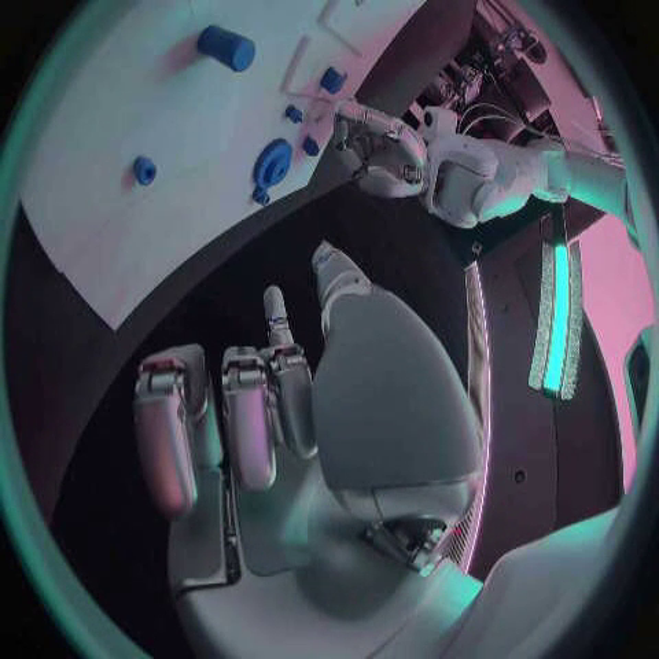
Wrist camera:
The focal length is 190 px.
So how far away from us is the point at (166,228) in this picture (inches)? roughly 5.2 in
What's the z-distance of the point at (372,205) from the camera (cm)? roughly 120.5 cm
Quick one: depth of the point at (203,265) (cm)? roughly 25.4 cm
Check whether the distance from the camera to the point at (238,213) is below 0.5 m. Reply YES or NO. YES
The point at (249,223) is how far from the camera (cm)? roughly 29.8 cm
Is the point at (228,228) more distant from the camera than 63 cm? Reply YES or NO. NO
